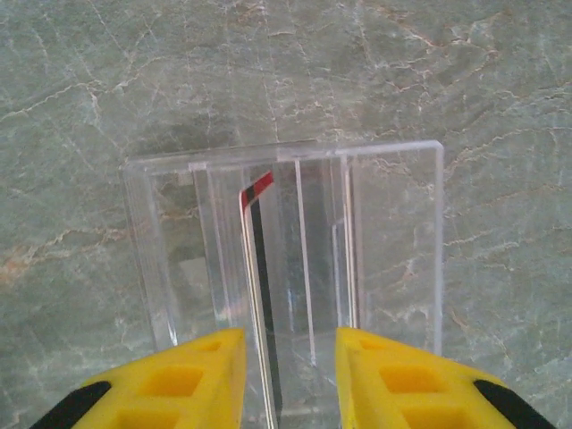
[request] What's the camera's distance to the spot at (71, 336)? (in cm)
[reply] 16.4 cm
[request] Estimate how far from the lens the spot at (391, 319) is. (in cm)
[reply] 20.5 cm
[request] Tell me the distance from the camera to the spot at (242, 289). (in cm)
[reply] 17.8 cm
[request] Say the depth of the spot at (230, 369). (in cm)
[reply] 7.2 cm
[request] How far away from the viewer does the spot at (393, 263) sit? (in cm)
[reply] 19.7 cm
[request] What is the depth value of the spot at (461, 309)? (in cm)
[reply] 21.6 cm
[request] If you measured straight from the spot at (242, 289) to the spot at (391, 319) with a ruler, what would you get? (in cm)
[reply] 9.1 cm
